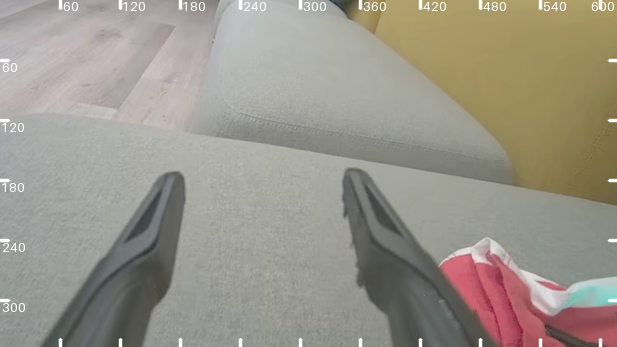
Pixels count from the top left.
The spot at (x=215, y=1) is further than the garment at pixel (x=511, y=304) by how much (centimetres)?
about 289.8 cm

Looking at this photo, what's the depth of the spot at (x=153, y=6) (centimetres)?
about 249.9 cm

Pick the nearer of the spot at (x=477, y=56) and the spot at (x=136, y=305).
the spot at (x=136, y=305)

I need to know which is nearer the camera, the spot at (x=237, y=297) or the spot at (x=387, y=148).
the spot at (x=237, y=297)

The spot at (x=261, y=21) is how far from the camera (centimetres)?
about 108.6 cm

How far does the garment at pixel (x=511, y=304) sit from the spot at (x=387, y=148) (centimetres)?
about 43.5 cm

